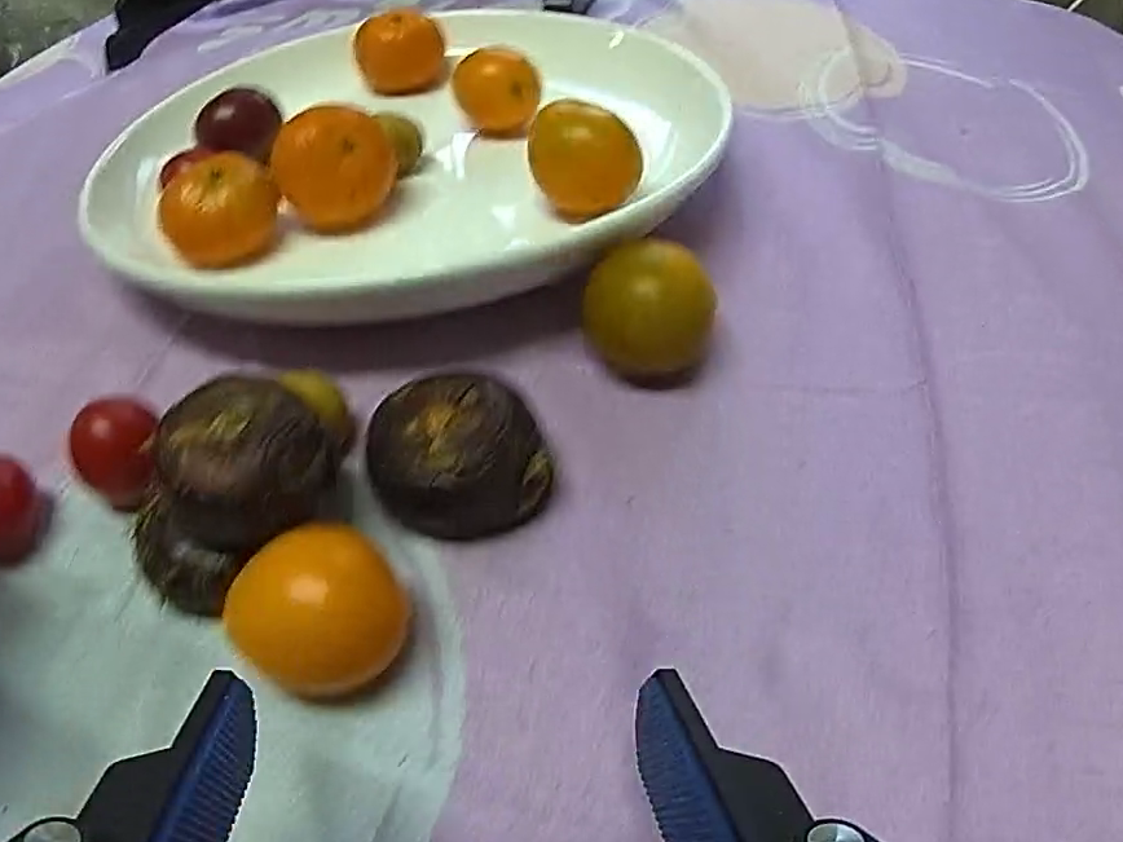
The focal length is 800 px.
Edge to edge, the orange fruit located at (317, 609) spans 4 cm.
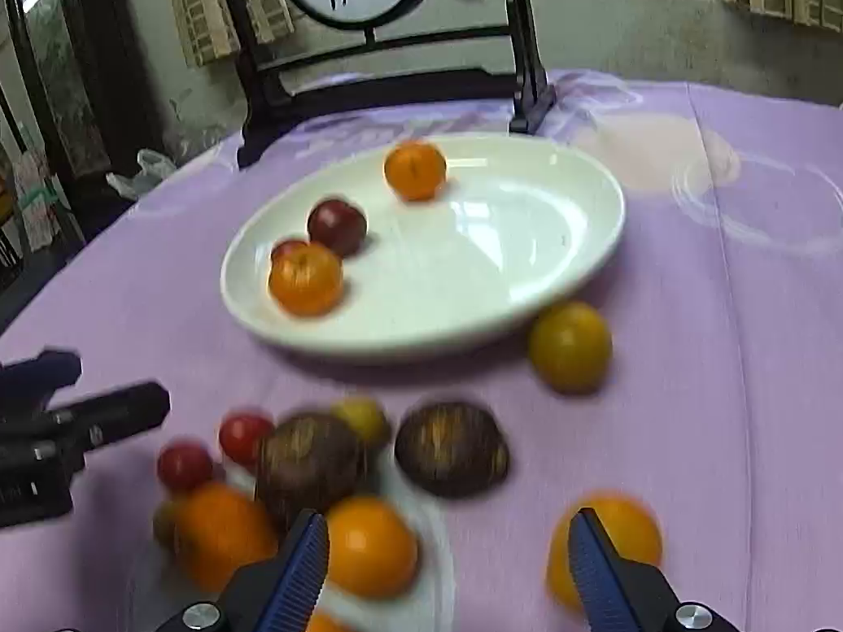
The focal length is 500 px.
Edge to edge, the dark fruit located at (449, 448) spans 4 cm.
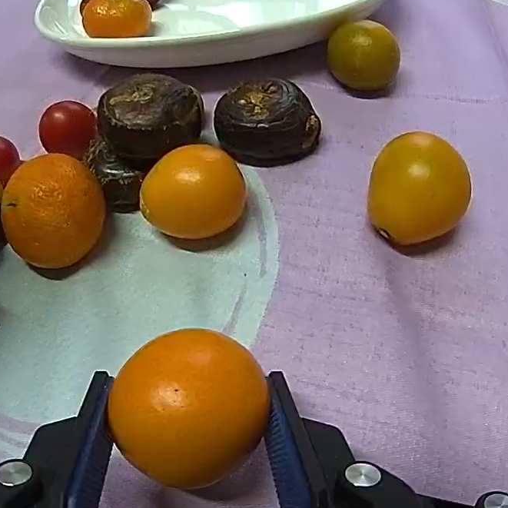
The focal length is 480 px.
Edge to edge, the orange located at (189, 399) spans 4 cm.
